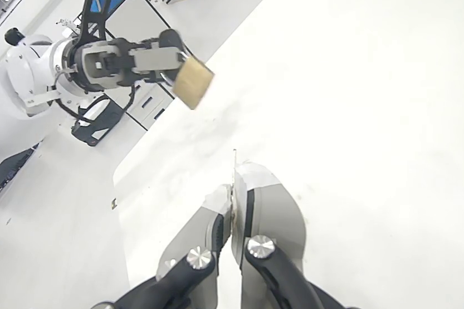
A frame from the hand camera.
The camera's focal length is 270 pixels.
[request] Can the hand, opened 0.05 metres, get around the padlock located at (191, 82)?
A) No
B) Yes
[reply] B
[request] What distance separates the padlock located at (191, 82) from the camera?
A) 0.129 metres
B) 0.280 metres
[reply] B
